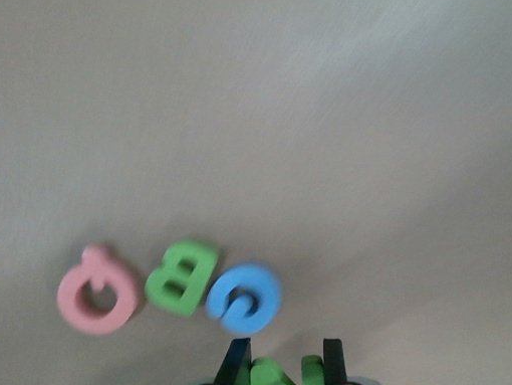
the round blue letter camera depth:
18.0 cm
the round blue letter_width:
3.2 cm
